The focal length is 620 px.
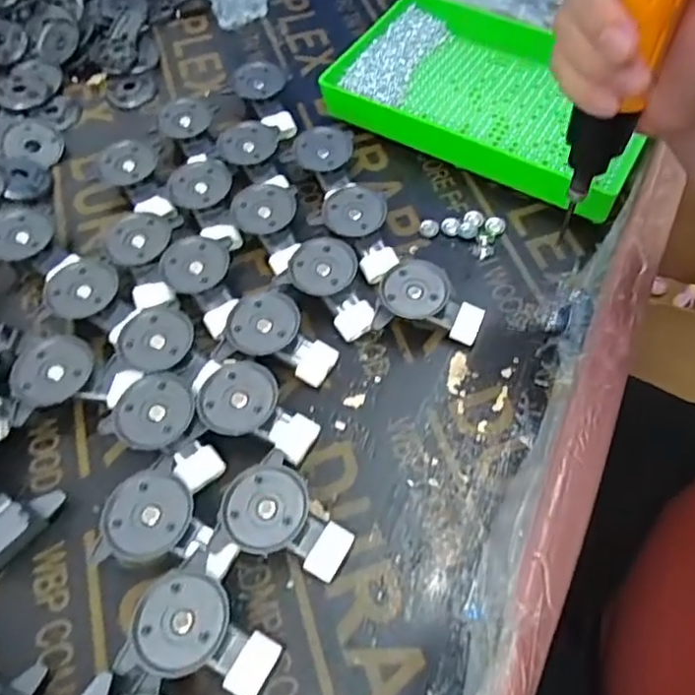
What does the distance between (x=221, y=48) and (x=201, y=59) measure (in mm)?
21

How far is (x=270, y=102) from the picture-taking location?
494 millimetres

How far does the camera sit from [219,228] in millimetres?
440

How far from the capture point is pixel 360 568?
1.096ft

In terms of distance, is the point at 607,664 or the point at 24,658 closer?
the point at 24,658

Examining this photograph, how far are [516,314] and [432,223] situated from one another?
0.09 metres

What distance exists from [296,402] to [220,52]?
359 millimetres

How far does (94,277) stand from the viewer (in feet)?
1.36

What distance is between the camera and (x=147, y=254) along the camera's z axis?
1.387ft

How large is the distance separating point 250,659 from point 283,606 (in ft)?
0.09

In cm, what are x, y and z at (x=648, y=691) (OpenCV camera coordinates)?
(17.9, 20.3, 35.9)

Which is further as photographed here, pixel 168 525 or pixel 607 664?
pixel 607 664

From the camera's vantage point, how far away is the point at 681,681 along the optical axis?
32.5cm

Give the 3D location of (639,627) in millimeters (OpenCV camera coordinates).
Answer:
(186, 177, 383)

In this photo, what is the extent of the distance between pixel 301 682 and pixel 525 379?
0.20 meters

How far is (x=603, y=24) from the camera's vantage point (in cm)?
23.0

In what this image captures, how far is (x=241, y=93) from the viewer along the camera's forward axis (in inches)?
19.49

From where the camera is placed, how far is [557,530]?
1.044 feet

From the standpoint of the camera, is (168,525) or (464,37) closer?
(168,525)

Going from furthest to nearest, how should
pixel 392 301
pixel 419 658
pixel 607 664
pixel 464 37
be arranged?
1. pixel 464 37
2. pixel 607 664
3. pixel 392 301
4. pixel 419 658

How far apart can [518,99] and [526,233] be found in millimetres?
130

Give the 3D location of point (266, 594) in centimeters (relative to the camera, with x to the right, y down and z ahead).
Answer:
(-3.9, 12.6, 33.5)

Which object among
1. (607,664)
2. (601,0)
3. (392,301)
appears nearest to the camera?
(601,0)
